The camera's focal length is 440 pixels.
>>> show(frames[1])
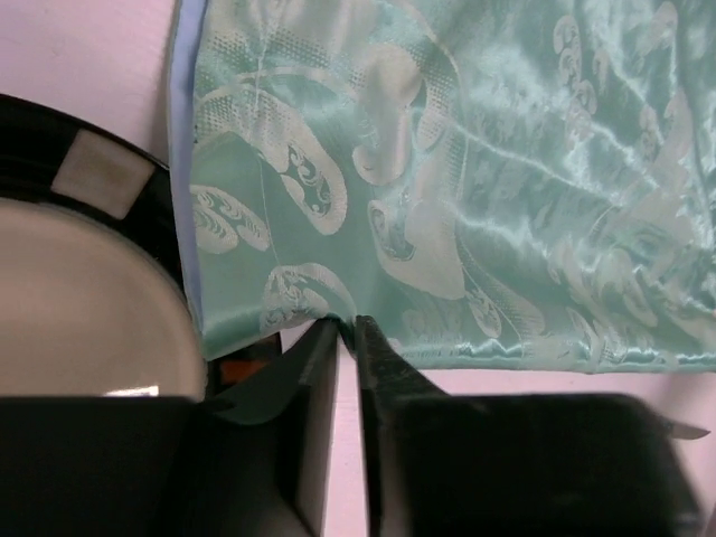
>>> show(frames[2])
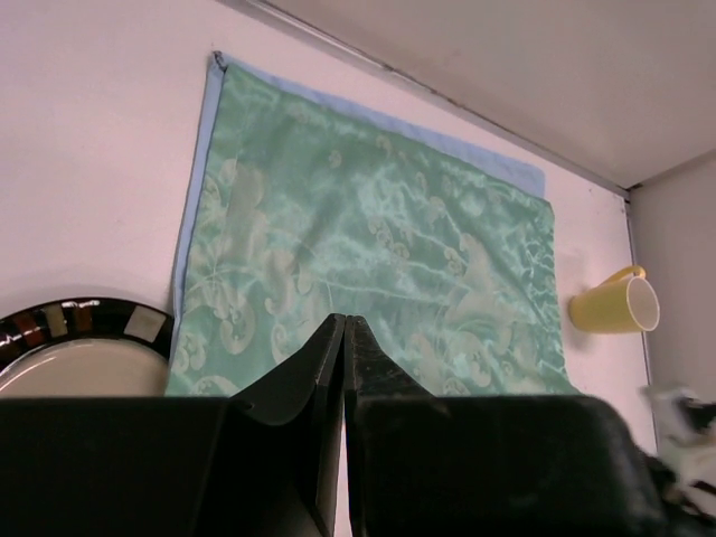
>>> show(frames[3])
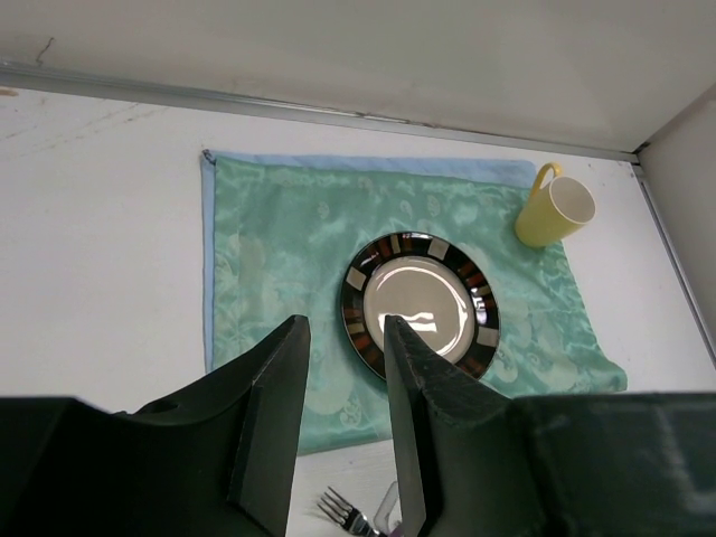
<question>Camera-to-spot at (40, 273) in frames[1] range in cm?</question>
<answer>about 15.9 cm</answer>
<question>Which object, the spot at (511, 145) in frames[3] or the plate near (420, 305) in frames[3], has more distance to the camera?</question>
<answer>the spot at (511, 145) in frames[3]</answer>
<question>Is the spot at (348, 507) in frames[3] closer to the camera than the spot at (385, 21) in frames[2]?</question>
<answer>yes</answer>
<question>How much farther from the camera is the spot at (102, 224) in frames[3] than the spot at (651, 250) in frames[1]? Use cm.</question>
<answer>12.6 cm</answer>
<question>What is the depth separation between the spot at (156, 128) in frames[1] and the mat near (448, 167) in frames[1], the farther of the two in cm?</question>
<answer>about 7.4 cm</answer>
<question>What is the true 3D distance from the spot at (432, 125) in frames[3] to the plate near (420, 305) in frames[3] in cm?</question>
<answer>about 34.2 cm</answer>
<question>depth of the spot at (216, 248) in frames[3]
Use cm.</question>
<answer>about 53.7 cm</answer>
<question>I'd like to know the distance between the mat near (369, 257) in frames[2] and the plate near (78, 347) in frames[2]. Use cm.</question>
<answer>about 30.3 cm</answer>
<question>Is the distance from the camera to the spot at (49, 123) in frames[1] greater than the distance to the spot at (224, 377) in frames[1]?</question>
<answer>no</answer>
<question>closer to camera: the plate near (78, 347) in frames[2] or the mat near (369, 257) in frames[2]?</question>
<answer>the plate</answer>
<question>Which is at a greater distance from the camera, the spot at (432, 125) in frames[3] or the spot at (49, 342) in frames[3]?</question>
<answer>the spot at (432, 125) in frames[3]</answer>
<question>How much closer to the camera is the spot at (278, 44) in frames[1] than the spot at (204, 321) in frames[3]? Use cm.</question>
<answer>30.6 cm</answer>
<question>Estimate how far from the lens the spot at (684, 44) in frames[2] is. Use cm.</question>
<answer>about 57.7 cm</answer>
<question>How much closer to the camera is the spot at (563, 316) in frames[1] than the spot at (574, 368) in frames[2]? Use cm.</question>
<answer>32.8 cm</answer>
